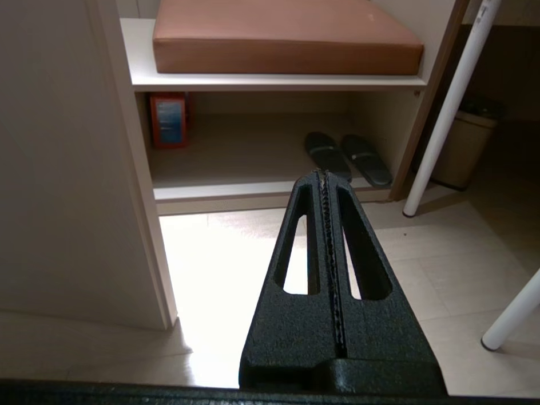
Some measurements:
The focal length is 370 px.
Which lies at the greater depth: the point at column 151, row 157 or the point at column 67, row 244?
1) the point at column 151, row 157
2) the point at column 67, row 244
1
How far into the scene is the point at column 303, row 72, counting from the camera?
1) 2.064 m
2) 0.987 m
2
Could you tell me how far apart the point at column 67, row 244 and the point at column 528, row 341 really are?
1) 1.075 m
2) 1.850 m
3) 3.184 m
1
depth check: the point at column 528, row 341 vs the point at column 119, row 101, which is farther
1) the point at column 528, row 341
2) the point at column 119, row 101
1
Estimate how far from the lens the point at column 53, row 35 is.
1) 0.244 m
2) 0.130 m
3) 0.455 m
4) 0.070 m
3
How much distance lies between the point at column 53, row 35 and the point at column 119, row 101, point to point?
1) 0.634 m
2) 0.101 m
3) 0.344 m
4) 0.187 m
2
